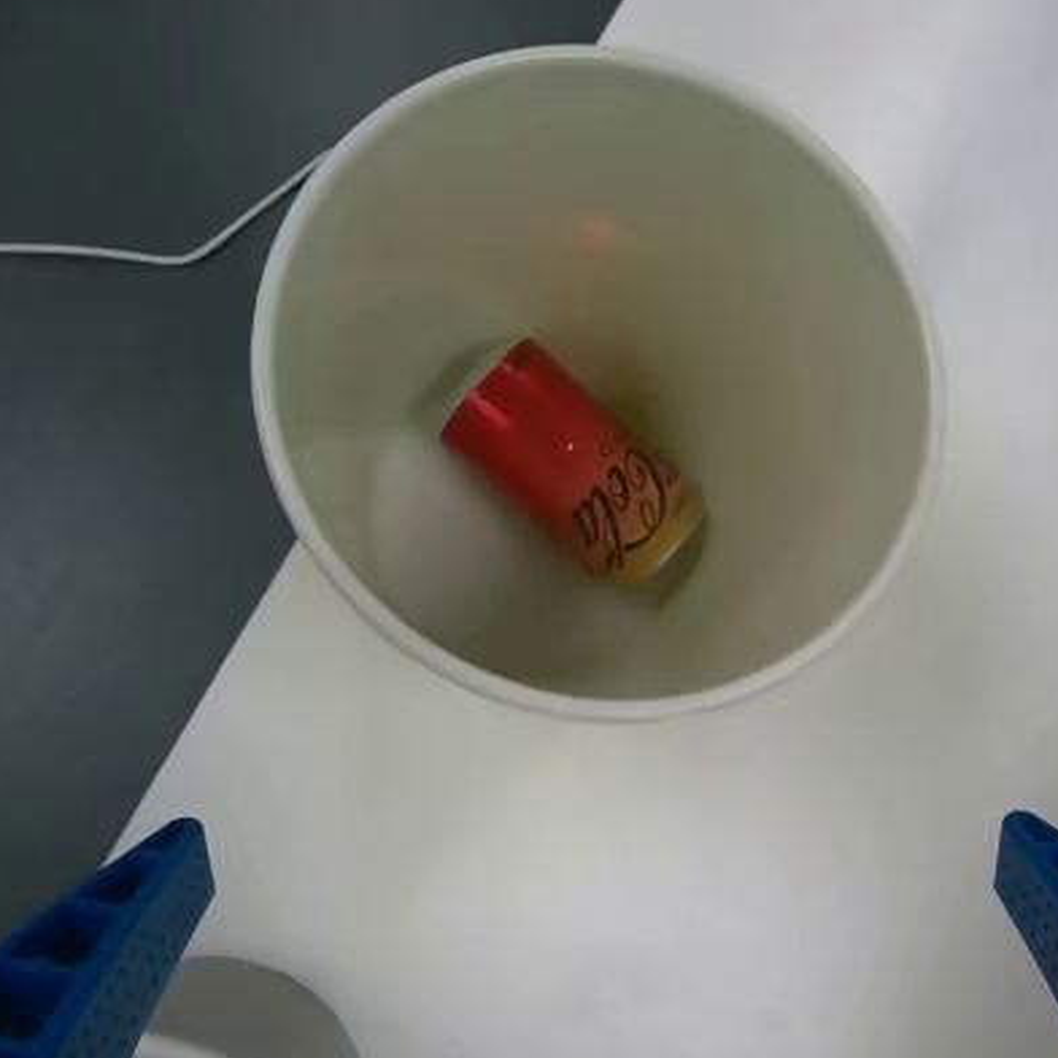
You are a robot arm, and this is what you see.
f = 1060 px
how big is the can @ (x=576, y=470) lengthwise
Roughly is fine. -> Best guess, 12 cm.
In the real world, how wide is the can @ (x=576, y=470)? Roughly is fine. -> Around 6 cm across.
